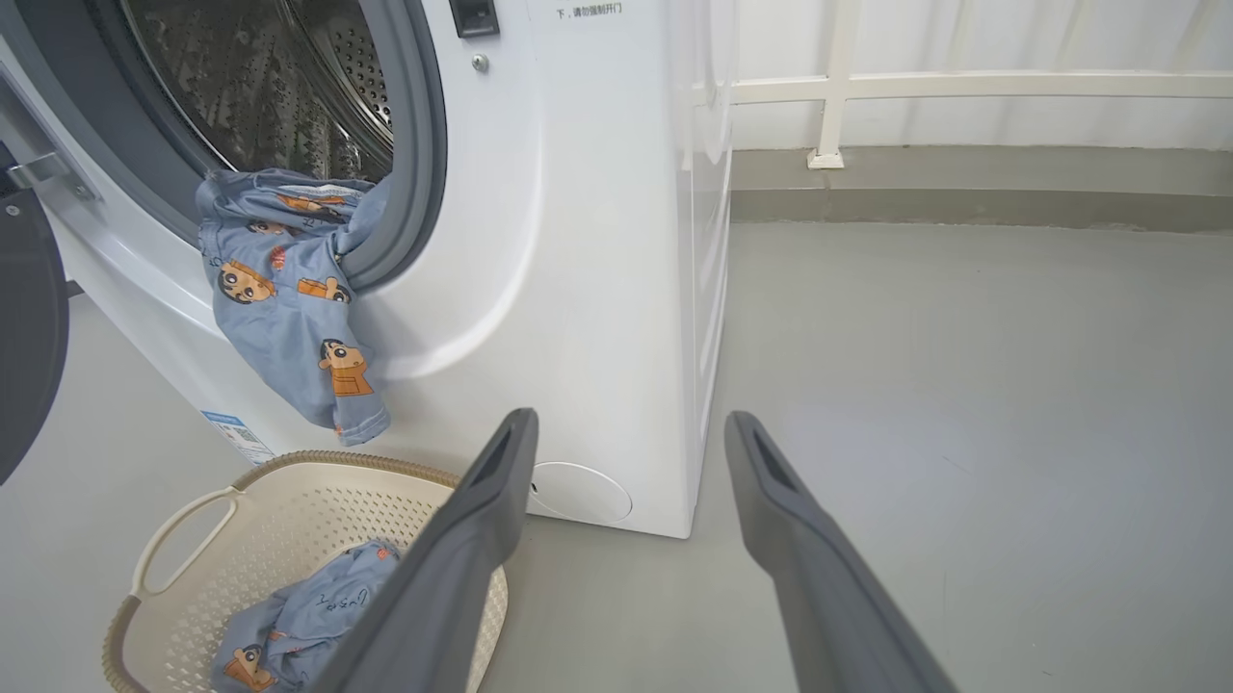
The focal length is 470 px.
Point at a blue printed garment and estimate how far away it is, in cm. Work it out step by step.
Pixel: (289, 219)
Opposite edges: (291, 172), (293, 405)
Size in pixels = sqrt((293 - 291)^2 + (405 - 172)^2) = 233 px
True size: about 19.0 cm
Depth = focal length * true size / size in pixels = 470 * 19.0 / 233 = 38.3 cm
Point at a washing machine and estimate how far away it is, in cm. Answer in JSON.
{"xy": [533, 109], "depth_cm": 23.2}
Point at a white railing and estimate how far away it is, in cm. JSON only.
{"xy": [836, 88], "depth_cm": 82.8}
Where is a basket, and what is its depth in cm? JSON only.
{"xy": [319, 501], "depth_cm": 48.8}
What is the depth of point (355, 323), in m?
0.39
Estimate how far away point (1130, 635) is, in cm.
35.7
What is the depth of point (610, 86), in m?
0.21
